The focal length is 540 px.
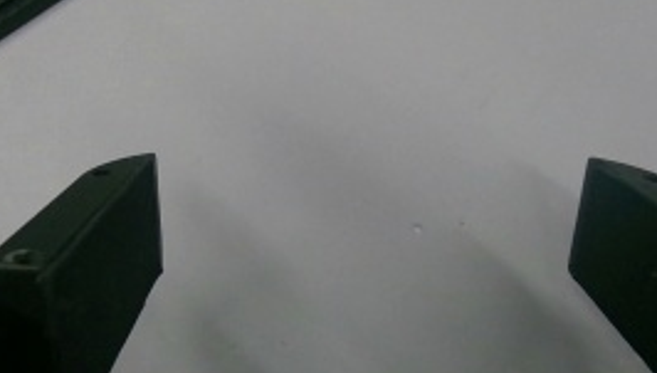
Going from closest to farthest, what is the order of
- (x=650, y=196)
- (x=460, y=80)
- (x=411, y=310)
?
(x=650, y=196) → (x=411, y=310) → (x=460, y=80)

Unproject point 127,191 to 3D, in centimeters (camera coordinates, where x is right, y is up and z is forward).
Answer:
(-3.0, -0.1, 7.9)

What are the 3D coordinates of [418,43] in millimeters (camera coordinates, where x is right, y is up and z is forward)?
(25, 39, 145)

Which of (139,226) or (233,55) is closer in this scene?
(139,226)

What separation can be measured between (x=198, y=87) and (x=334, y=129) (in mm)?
38

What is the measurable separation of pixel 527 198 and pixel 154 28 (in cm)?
10.9

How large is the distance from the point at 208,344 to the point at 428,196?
5.8 cm

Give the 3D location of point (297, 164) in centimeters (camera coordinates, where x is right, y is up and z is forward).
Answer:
(-0.8, 0.6, 13.0)

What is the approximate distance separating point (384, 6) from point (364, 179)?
0.181 ft

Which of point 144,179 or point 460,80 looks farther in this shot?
point 460,80

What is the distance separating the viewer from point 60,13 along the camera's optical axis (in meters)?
0.15

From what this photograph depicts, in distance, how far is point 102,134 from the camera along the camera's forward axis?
13.4 cm

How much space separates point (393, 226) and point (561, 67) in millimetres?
64

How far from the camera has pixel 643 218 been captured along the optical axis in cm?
7.8

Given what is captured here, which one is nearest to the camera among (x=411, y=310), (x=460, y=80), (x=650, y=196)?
(x=650, y=196)

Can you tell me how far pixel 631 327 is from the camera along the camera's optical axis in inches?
3.23

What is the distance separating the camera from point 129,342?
11.3 centimetres

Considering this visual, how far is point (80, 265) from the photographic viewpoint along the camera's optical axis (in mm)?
66

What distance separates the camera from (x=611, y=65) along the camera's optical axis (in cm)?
14.2

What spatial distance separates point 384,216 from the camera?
0.12 m

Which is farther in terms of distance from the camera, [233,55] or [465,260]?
[233,55]

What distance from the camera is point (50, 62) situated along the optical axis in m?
0.14

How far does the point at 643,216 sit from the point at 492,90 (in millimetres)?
67
